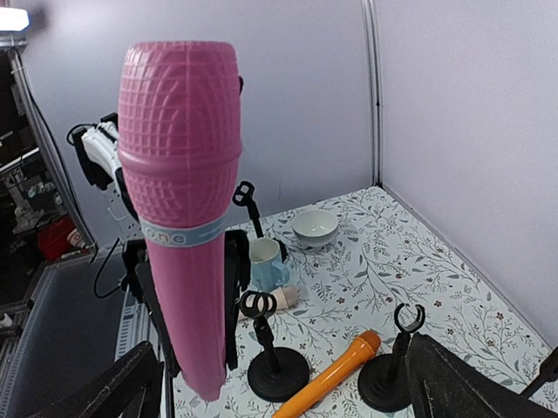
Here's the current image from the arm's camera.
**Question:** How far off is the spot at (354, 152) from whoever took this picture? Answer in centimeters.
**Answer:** 97.2 centimeters

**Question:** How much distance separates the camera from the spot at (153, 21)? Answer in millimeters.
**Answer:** 626 millimeters

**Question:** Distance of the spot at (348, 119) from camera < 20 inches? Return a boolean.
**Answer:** False

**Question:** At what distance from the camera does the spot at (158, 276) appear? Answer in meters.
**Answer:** 0.114 meters

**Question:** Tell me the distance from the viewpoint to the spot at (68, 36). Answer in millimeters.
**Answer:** 569 millimeters

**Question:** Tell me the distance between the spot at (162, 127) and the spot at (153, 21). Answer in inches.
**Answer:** 30.6 inches

